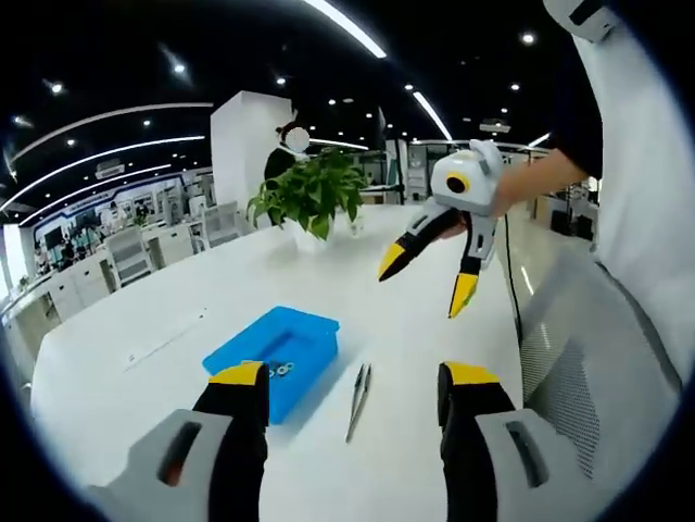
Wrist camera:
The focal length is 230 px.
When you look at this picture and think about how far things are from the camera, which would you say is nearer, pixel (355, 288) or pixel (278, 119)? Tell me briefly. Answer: Should be pixel (355, 288).
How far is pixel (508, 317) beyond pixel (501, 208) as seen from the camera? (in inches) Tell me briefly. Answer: Looks like 3.6 in.
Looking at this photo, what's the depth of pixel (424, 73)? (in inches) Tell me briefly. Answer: Maybe 103.9 in.
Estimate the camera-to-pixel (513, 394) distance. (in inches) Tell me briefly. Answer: 7.9 in, roughly.
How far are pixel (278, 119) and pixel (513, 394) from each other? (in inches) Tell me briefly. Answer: Just about 160.1 in.
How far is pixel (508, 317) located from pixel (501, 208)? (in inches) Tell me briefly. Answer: Best guess: 8.6 in.
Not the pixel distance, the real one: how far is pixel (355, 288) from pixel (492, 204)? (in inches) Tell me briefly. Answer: It's about 14.0 in.
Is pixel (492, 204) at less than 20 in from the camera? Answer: Yes
